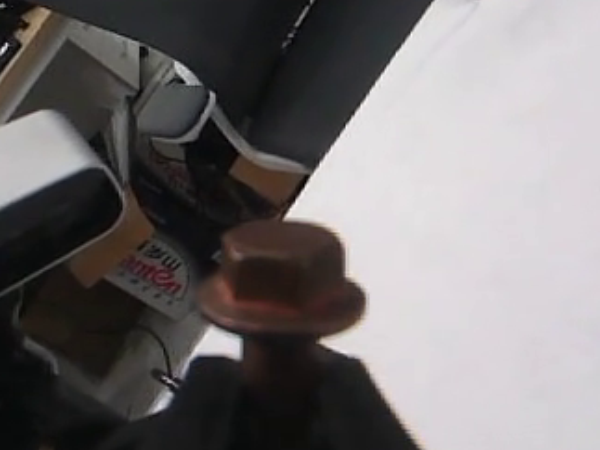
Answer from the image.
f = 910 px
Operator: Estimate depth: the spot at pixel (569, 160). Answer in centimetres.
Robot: 57 cm
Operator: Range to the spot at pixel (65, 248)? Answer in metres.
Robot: 0.18 m
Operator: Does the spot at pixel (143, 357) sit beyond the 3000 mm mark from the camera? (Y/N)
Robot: N
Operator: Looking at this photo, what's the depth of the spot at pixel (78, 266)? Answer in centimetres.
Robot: 195 cm
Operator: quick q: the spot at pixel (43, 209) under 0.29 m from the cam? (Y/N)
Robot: Y
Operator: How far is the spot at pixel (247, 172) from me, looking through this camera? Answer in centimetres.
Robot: 205 cm
